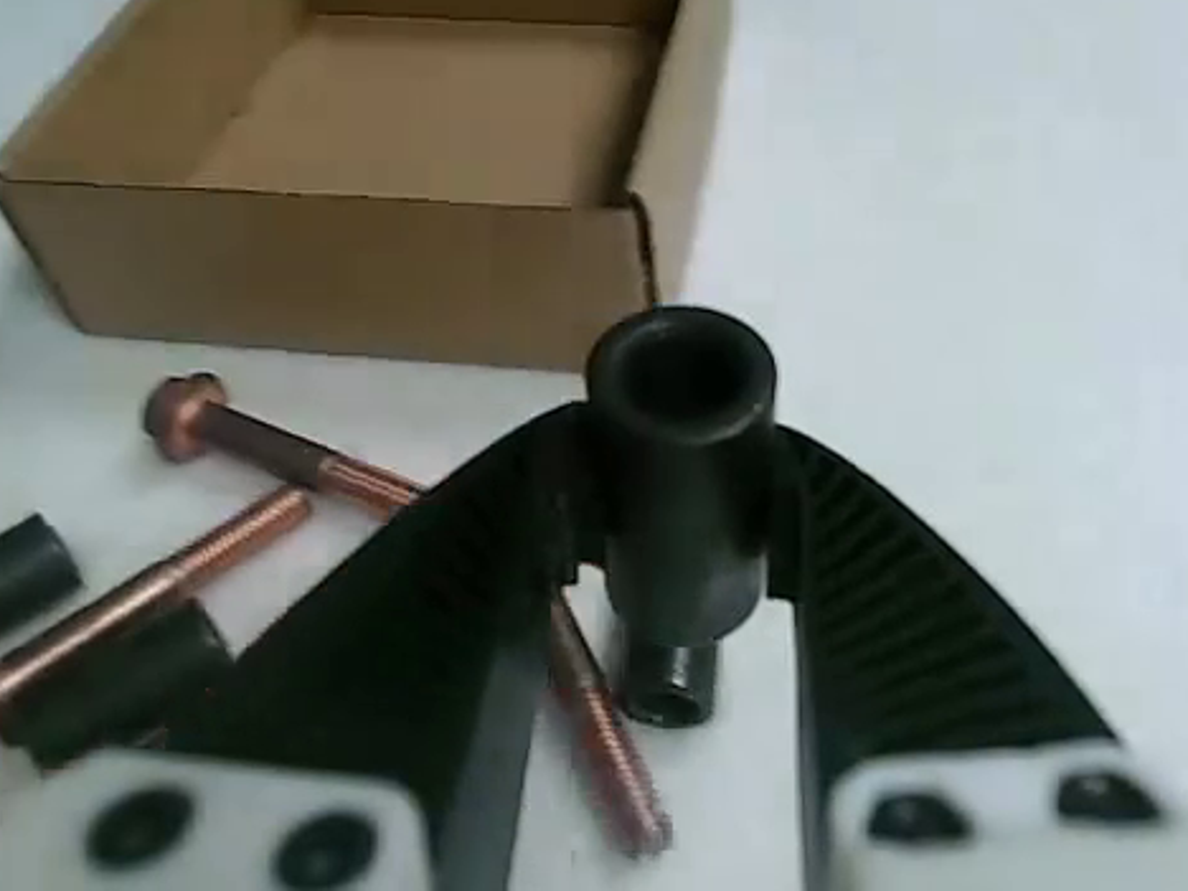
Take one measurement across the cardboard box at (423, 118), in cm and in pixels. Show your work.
Real size ≈ 16.8 cm
Endpoints: (38, 108), (711, 126)
Apparent size = √((711 - 38)² + (126 - 108)²) = 673 px
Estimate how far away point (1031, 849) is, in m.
0.072
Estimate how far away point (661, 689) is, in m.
0.205
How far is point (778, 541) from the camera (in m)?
0.127
